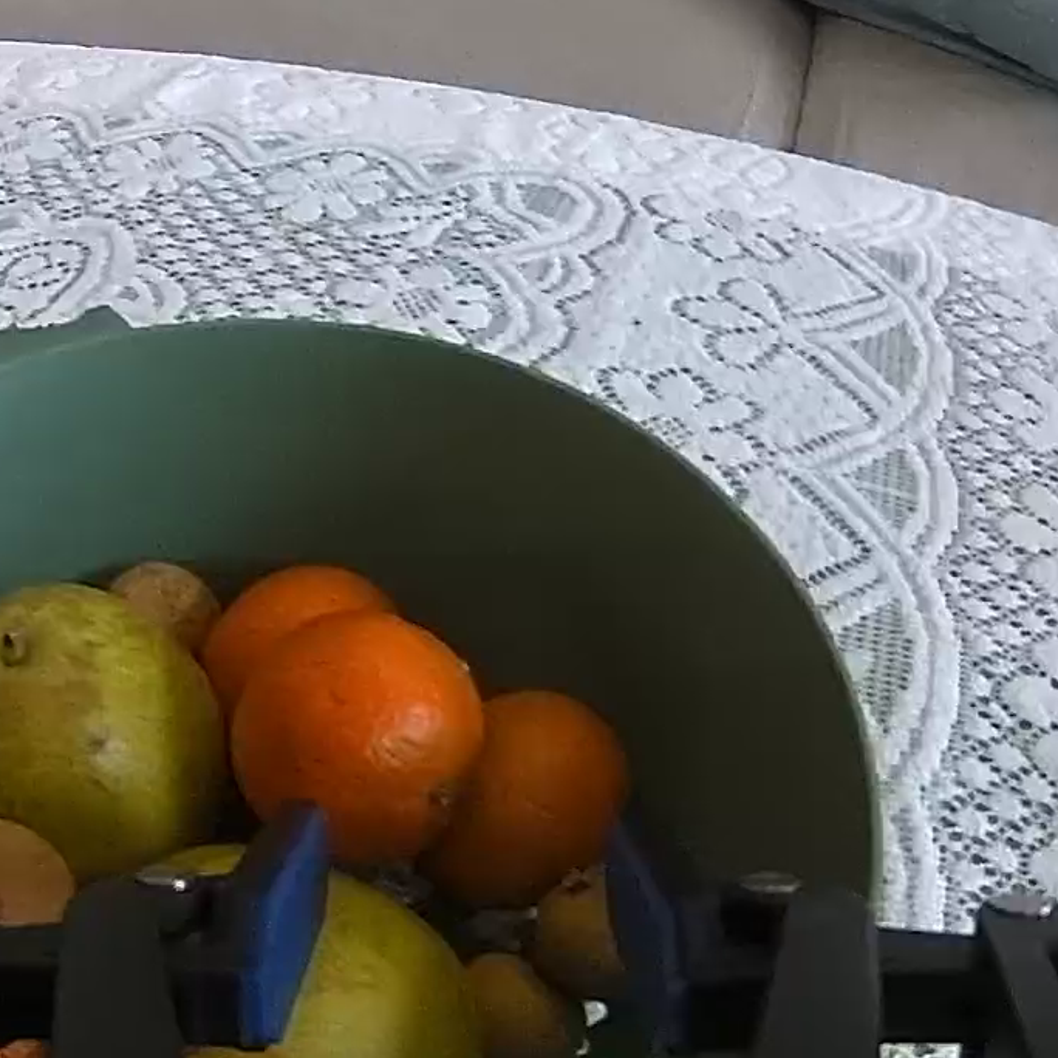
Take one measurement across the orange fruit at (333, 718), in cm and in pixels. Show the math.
True span ≈ 3.9 cm
Endpoints: (252, 672), (459, 790)
Span in the image = √((459 - 252)² + (790 - 672)²) = 238 px
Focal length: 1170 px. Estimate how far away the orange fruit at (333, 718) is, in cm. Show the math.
Distance from the camera = focal length × true span / span in the image = 1170 × 3.9 / 238 = 19.2 cm
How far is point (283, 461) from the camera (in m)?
0.237
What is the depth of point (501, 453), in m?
0.224
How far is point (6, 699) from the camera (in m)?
0.180
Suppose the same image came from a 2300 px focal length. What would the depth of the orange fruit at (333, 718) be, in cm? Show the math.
Distance from the camera = focal length × true span / span in the image = 2300 × 3.9 / 238 = 37.7 cm
